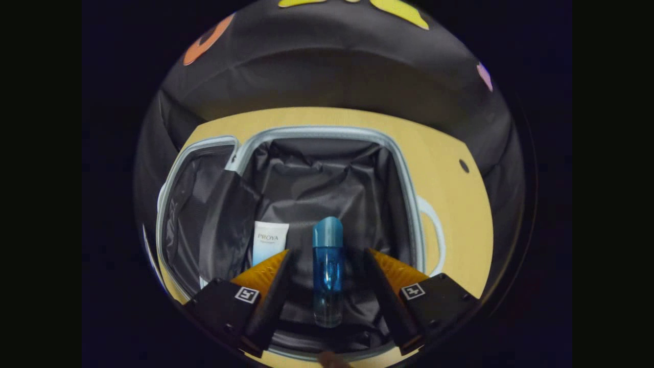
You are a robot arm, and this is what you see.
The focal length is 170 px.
Depth of the wooden table at x=459, y=204 from the viewer?
About 264 mm.
Where in the image do you see a suitcase, and how far from the camera (in millimeters)?
x=409, y=194, 169 mm
Estimate depth: pixel x=273, y=250.
About 176 mm.
Going by depth from the camera, is pixel x=354, y=166 the nearer one relative to pixel x=409, y=134?
Yes.
